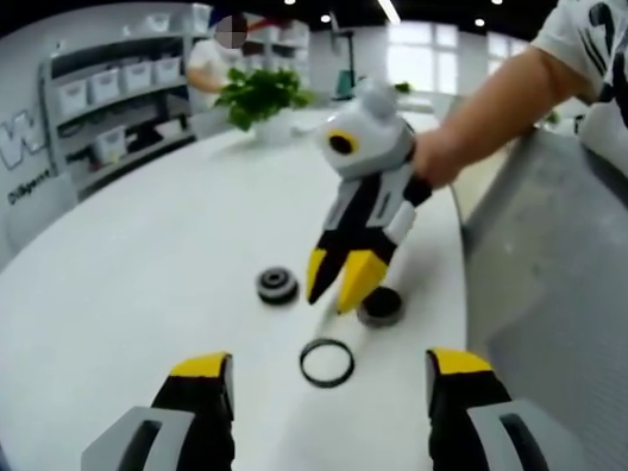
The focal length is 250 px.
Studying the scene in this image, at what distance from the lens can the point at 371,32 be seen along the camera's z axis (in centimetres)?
356.3

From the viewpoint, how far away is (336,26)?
5.111ft

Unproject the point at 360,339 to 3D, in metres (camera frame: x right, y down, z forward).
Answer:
(0.040, 0.091, 0.205)

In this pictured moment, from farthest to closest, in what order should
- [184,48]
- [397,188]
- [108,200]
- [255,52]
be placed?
[255,52], [184,48], [108,200], [397,188]

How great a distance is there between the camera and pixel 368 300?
8.60 inches

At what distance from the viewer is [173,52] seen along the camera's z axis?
6.074 feet

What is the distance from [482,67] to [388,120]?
507.1 centimetres

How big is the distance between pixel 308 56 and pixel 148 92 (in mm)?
3681

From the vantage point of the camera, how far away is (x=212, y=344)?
0.684ft

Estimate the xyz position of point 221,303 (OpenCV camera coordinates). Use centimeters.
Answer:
(-9.9, 7.3, 25.2)

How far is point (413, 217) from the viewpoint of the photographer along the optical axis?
0.19m

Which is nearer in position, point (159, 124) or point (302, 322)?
point (302, 322)

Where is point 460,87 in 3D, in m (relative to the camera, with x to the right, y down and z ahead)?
(2.630, -2.708, 3.437)

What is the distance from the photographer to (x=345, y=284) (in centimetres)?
18.1

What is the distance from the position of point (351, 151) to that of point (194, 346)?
0.23 metres

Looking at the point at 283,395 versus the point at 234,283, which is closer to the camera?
the point at 283,395

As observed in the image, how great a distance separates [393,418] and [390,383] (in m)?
0.03

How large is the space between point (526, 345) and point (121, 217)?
29.32 inches

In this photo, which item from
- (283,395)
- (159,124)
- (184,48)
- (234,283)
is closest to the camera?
(283,395)

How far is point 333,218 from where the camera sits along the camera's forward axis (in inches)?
9.46

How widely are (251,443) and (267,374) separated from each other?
0.204ft

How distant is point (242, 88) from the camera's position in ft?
2.37
